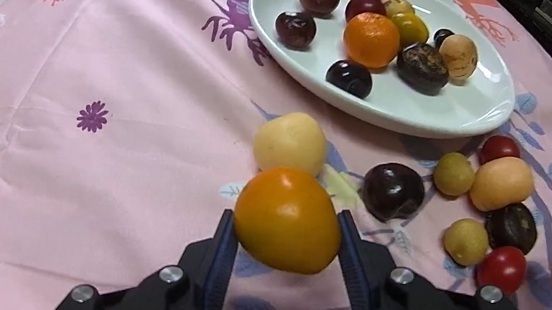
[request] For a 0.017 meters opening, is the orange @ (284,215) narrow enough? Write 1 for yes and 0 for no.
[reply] 0
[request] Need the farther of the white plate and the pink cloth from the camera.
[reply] white plate
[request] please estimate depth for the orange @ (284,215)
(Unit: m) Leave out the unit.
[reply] 0.099
